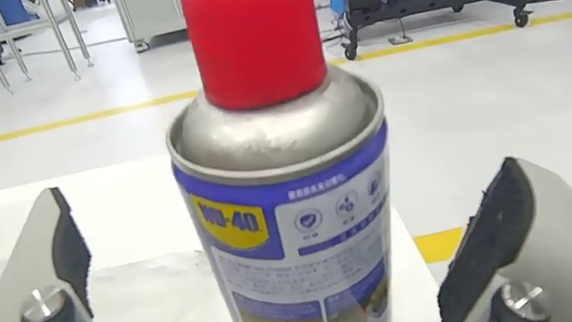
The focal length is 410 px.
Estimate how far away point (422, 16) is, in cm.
269.9
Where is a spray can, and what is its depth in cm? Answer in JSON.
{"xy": [278, 154], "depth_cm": 9.9}
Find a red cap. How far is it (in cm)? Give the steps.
Pixel: (252, 26)
Opposite edges: (193, 50), (316, 25)
Span in the image = √((316 − 193)² + (50 − 25)²) = 126 px
Real span ≈ 3.1 cm
Distance from the camera = focal length × real span ÷ span in the image = 410 × 3.1 ÷ 126 = 10.1 cm
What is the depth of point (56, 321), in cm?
7.8
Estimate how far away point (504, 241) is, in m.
0.085
